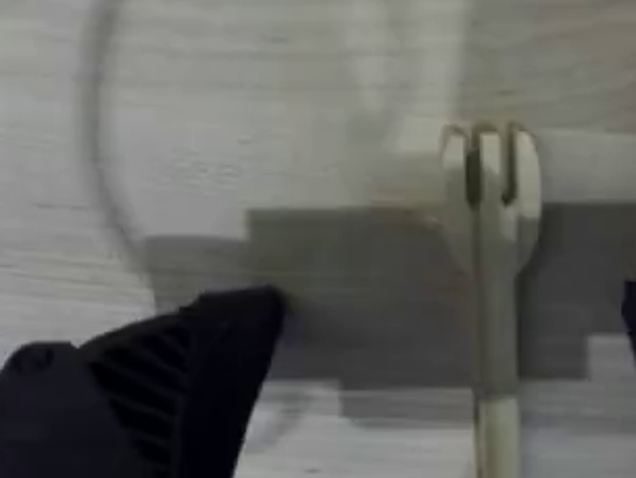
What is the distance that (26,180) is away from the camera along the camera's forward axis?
20.1 centimetres

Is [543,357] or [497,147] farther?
[543,357]

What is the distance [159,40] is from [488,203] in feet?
0.280

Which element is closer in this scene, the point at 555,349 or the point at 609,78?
the point at 609,78

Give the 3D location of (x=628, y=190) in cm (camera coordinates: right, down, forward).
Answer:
(7.8, -1.2, 18.3)

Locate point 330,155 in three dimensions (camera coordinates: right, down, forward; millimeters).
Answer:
(3, -20, 189)

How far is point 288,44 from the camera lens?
0.179 m

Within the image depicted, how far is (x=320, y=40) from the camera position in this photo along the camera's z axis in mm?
178

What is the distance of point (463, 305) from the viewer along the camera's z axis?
0.201 metres

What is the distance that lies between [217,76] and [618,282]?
0.114m

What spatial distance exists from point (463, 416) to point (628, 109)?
98mm

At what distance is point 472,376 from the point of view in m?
0.210

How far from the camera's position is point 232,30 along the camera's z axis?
0.589 feet

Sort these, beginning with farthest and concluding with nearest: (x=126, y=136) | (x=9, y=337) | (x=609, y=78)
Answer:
(x=9, y=337), (x=126, y=136), (x=609, y=78)

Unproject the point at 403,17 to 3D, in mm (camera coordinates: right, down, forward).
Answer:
(20, -50, 173)

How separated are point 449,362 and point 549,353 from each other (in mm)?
28

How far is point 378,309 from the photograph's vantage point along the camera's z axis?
205mm

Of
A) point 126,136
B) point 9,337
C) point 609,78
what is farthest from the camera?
point 9,337

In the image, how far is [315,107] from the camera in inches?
7.26

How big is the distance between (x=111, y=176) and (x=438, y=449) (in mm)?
118

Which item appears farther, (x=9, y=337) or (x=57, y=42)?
(x=9, y=337)

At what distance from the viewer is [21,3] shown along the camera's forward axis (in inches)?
7.23

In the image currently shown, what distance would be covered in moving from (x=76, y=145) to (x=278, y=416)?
9.1cm
